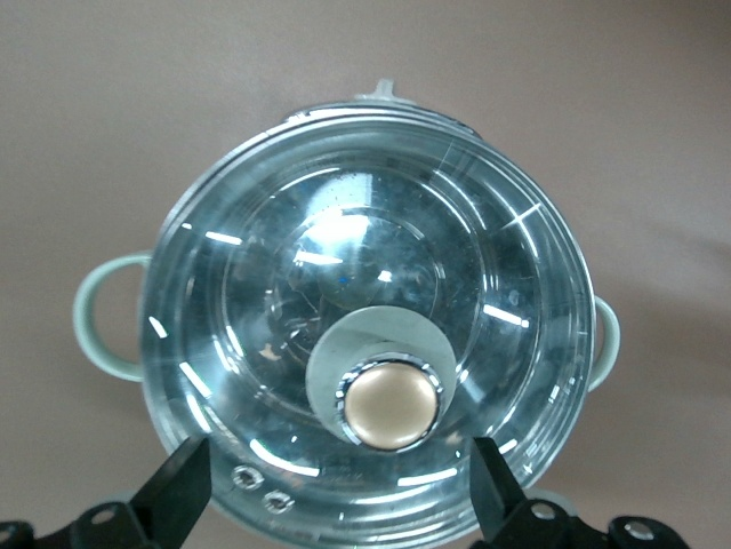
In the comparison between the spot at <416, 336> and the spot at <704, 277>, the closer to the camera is the spot at <416, 336>.
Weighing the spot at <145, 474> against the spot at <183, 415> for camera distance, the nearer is the spot at <183, 415>.
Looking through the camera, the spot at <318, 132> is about 9 in away.
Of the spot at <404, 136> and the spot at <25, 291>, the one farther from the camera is the spot at <25, 291>.
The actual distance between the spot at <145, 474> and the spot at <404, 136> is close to 14 in.
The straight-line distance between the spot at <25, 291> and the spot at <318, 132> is 11 in.
